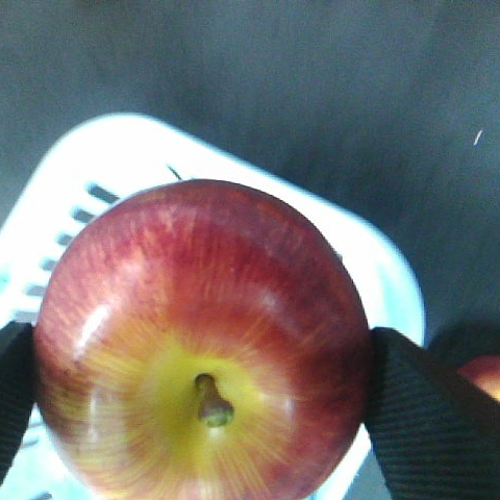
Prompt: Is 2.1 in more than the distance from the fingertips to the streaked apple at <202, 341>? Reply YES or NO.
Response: YES

